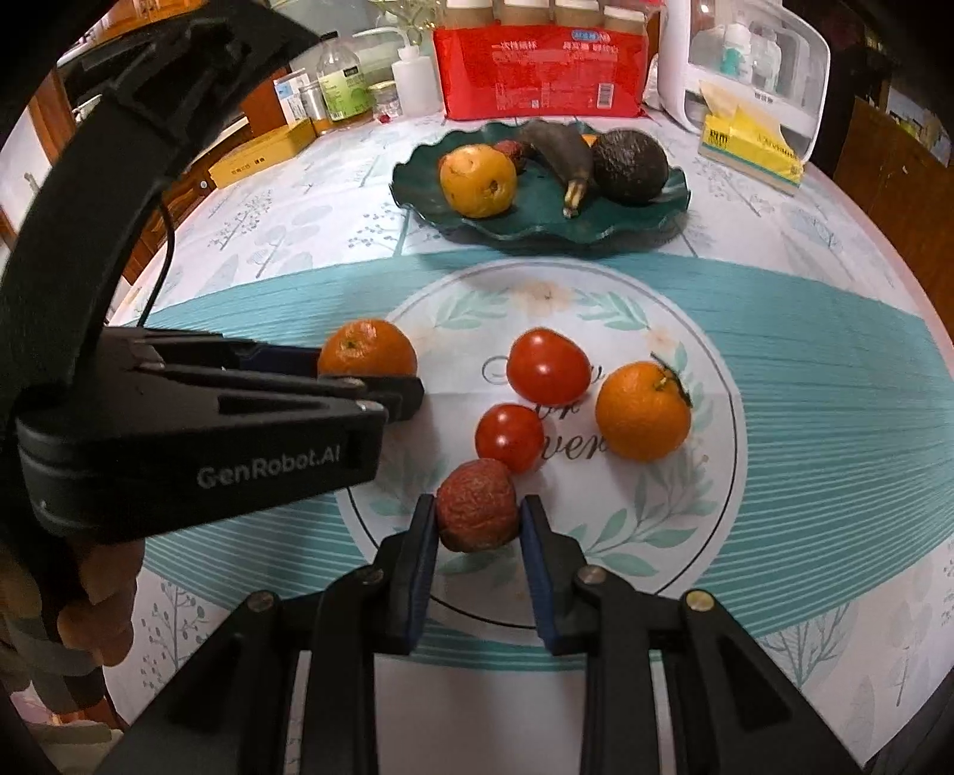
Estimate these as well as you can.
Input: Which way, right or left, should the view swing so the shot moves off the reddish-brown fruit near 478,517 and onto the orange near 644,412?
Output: Right
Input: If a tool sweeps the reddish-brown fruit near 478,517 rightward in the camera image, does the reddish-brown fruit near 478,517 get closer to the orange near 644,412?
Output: Yes
